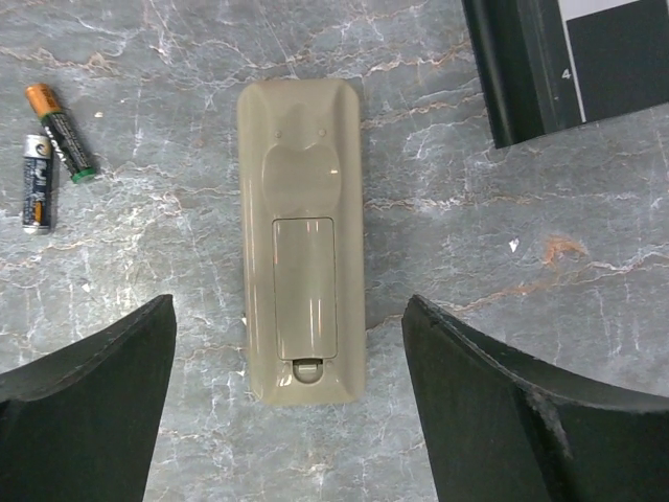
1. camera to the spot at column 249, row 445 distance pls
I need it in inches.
Roughly 8 in.
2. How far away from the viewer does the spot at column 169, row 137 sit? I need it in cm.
19 cm.
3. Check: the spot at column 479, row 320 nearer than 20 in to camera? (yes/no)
Yes
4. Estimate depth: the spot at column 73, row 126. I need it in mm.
Its depth is about 184 mm.
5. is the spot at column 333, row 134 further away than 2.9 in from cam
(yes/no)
Yes
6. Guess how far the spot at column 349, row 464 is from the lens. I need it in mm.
That's 208 mm.
